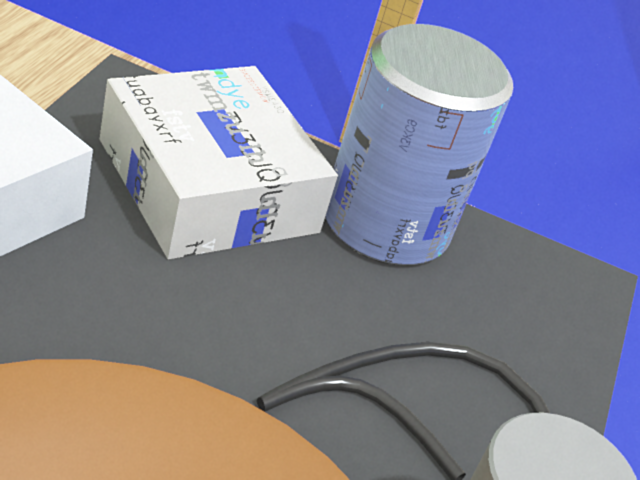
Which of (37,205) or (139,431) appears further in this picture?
(37,205)

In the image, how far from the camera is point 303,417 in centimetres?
49.6

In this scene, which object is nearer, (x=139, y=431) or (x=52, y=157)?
(x=139, y=431)

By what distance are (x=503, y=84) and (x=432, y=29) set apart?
0.171 ft

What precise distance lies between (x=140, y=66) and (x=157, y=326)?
8.68 inches

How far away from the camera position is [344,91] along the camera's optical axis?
7.085 ft

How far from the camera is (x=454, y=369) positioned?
542 mm

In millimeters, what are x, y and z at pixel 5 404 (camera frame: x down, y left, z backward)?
(66, 127, -443)

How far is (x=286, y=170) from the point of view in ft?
1.843

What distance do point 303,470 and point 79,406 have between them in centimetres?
9.6

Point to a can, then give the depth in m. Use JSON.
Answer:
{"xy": [416, 142], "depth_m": 0.535}

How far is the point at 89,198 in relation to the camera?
1.882 ft

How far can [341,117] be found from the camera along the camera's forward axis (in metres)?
2.088

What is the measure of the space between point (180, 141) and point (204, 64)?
1589 mm

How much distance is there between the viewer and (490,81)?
0.540 meters

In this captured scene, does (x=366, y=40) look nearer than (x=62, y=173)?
No

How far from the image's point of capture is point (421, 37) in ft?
1.829

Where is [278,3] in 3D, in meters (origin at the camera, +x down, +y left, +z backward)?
(-0.509, 0.089, -2.362)
